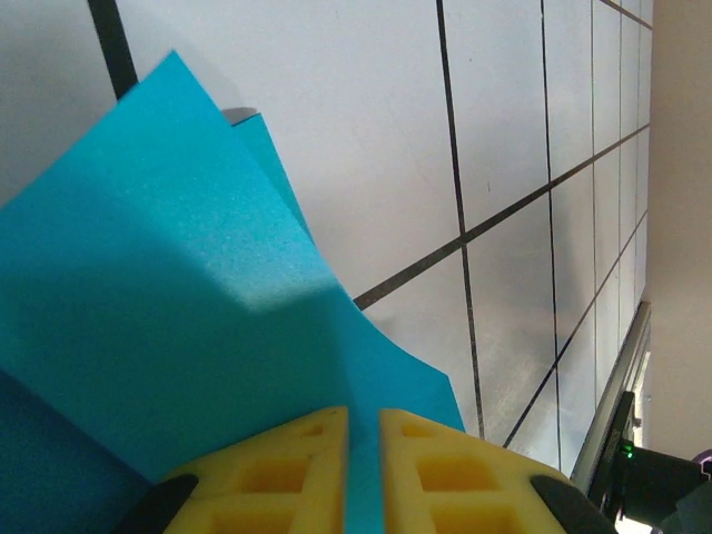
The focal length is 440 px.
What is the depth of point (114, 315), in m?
0.063
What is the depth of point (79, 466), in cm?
6.1
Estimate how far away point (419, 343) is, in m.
0.132
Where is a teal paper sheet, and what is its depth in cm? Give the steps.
Location: (176, 316)
Endpoints: (105, 449), (318, 254)
Span in the image = √((318 - 105)² + (449 - 254)²) = 289 px
Physical span ≈ 4.7 cm
Depth = focal length × physical span / span in the image = 440 × 4.7 / 289 = 7.2 cm
